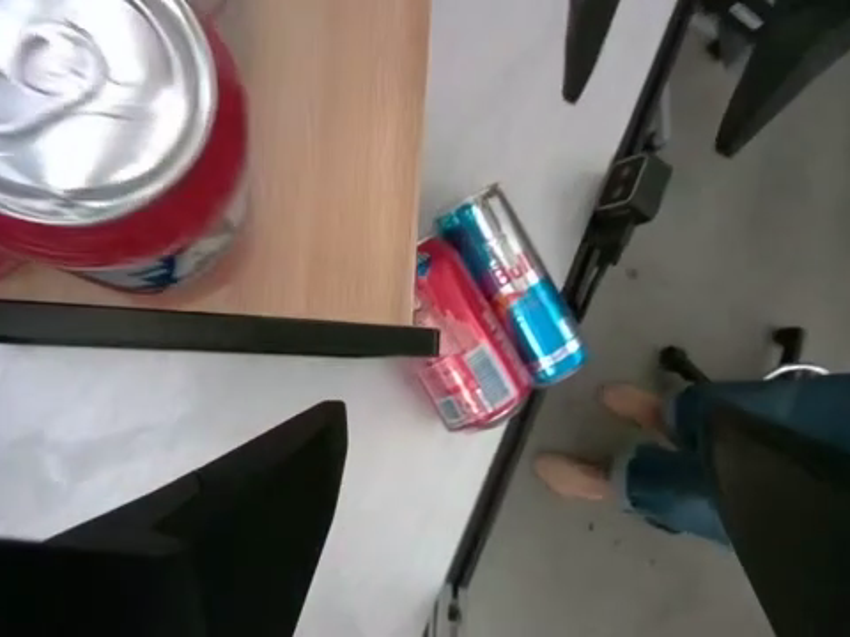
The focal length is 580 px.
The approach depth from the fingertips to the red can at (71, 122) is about 0.5 inches.
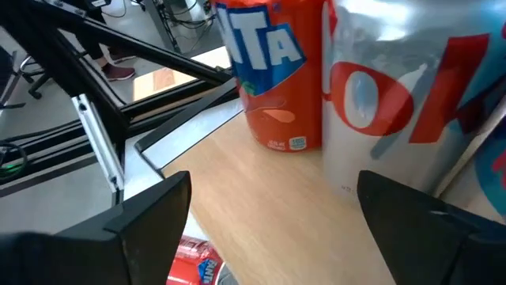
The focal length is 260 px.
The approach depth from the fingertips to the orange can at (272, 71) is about 1.4 inches.
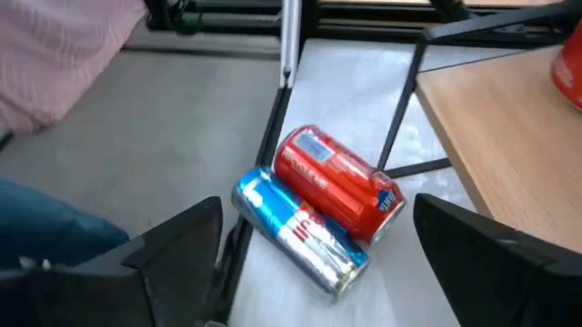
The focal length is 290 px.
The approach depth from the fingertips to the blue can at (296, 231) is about 4.6 inches.
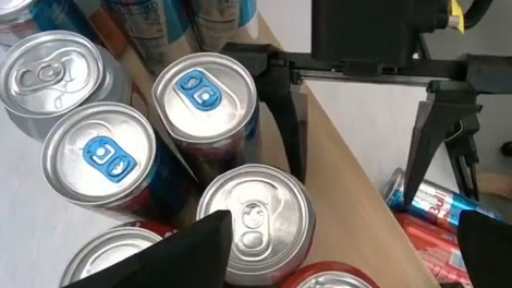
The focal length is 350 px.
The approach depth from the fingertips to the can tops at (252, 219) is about 1.8 inches.
